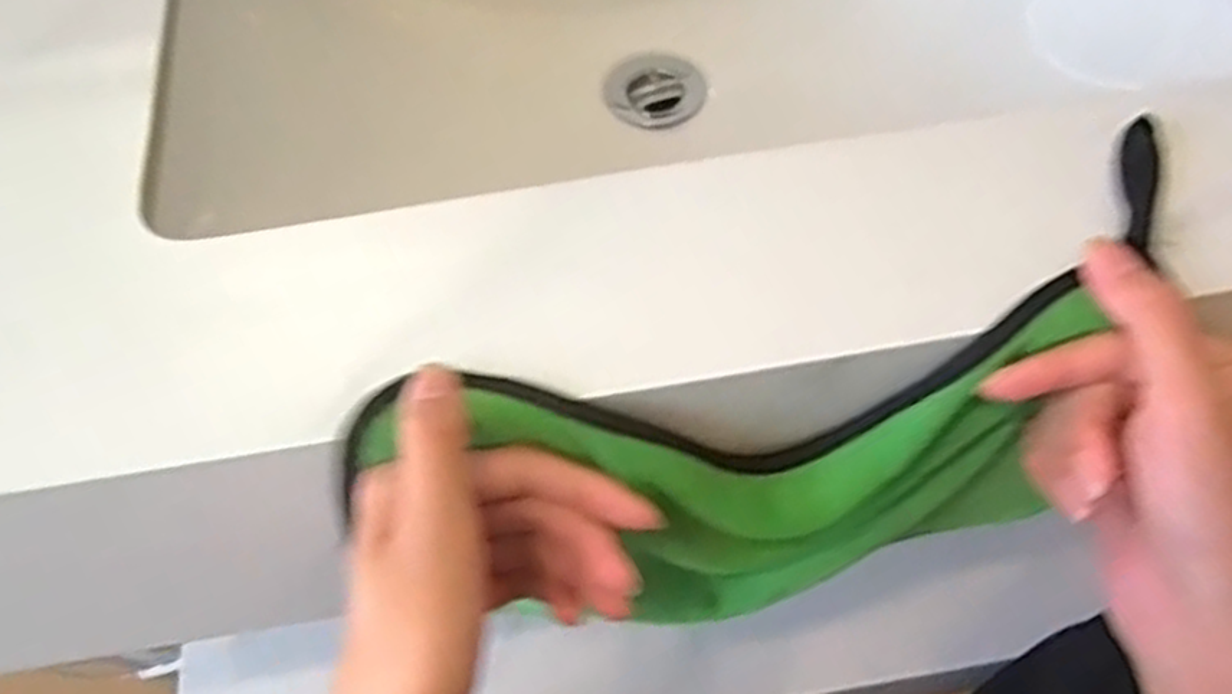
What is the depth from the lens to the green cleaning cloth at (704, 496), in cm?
38.7
